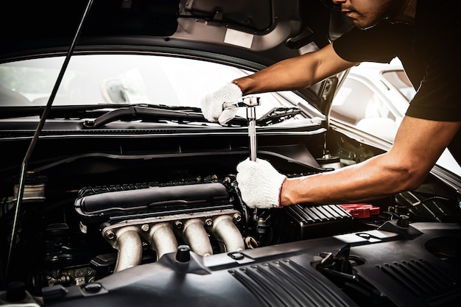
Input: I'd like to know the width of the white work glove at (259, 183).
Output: 0.3 ft.
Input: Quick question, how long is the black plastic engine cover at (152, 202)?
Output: 1.2 ft.
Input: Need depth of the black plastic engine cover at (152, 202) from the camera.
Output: 4.8 ft.
